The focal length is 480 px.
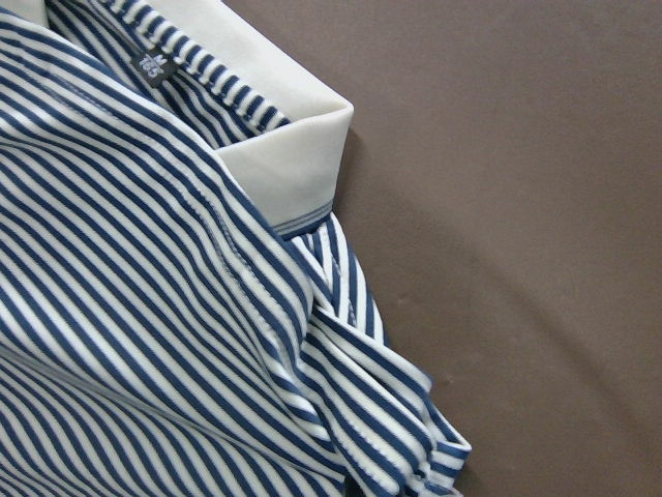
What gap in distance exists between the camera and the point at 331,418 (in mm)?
162

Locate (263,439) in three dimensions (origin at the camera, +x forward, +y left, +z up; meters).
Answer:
(0.166, 0.024, -0.067)

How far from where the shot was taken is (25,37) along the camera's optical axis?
0.175 meters

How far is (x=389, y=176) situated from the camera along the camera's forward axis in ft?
0.621

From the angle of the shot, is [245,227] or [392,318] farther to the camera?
[392,318]

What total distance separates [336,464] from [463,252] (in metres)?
0.090

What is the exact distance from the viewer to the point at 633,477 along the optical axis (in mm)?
178

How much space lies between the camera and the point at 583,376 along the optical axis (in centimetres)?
18.1

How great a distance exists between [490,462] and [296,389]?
8.3 centimetres

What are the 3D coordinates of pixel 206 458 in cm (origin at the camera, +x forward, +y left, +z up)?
(17.0, 4.5, -7.5)

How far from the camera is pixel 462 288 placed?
0.609ft

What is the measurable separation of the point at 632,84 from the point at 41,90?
220mm

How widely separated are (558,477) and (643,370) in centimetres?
5.2

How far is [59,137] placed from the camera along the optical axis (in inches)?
6.79

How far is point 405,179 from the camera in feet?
0.619

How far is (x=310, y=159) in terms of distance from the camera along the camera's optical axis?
0.175 m

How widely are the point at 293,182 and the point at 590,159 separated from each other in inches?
4.45

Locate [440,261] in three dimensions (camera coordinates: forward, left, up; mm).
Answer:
(187, -42, -6)

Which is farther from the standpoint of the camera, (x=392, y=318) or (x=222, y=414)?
(x=392, y=318)

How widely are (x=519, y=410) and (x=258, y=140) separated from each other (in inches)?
5.55
